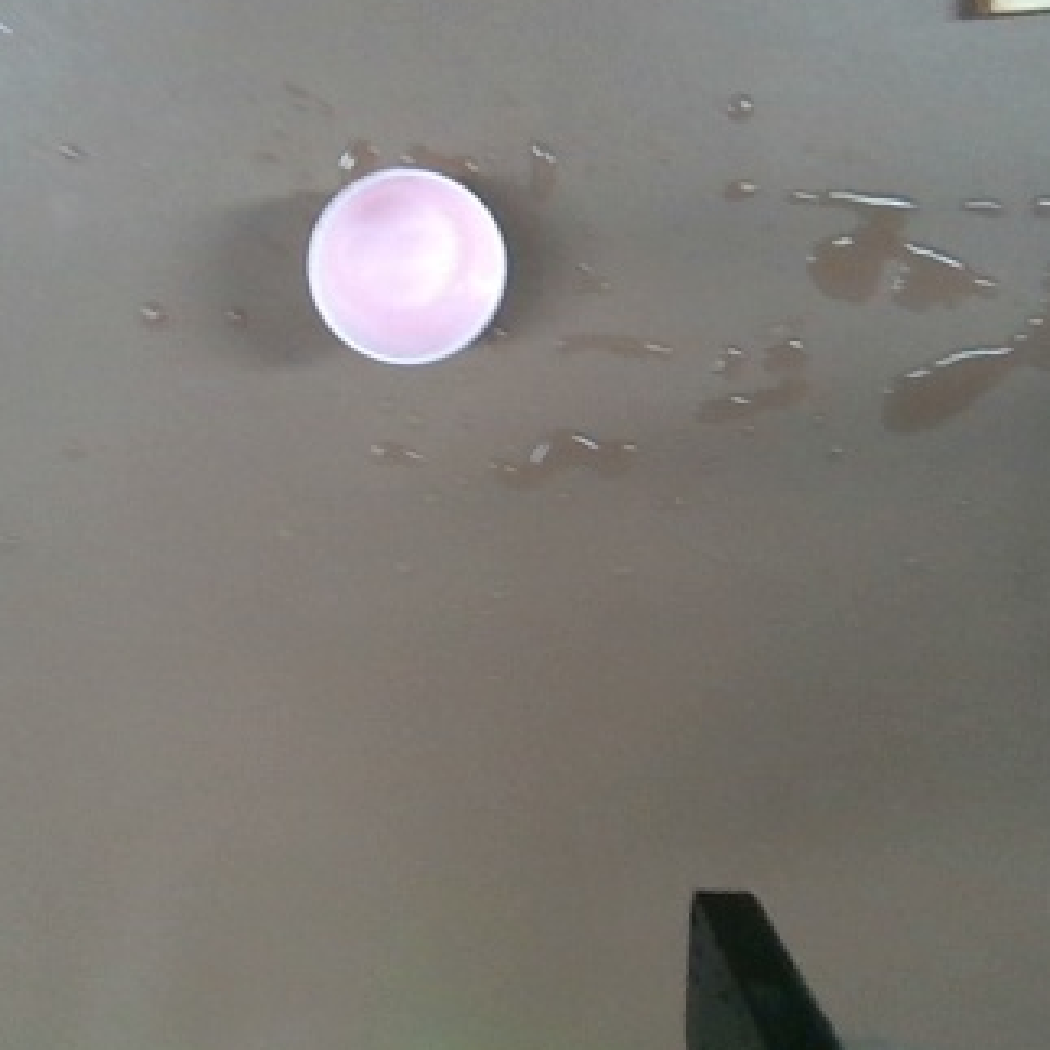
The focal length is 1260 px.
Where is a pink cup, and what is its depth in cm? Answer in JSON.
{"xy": [407, 251], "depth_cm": 52.8}
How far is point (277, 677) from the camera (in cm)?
63.5
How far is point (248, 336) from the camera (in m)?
0.585
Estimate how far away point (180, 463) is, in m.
0.600
